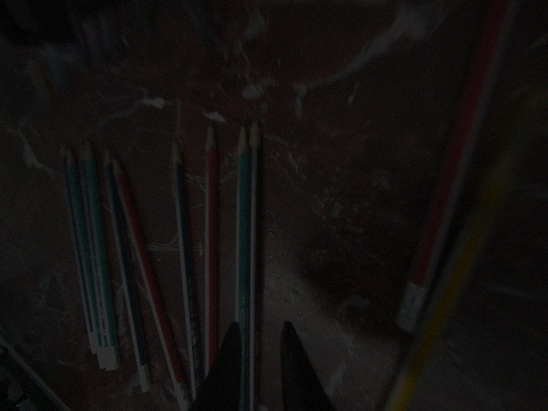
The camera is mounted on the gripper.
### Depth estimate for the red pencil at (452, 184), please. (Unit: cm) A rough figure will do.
Roughly 9 centimeters.

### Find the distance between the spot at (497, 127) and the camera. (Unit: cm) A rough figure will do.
The depth is 9 centimeters.

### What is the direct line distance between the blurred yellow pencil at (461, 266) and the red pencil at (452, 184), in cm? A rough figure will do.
About 3 centimeters.

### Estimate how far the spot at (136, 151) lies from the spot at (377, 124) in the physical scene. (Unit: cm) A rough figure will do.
Just about 16 centimeters.

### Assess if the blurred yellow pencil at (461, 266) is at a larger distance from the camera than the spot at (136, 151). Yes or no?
no

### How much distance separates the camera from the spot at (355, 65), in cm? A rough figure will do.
I'd estimate 11 centimeters.

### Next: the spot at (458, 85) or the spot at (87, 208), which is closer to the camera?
The spot at (458, 85) is in front.

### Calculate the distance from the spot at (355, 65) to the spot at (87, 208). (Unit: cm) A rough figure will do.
Roughly 22 centimeters.

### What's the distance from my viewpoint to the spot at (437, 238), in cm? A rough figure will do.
I'd say 10 centimeters.

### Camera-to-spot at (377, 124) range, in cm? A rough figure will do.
I'd estimate 11 centimeters.

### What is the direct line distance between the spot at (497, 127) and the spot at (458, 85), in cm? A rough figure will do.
My estimate is 2 centimeters.

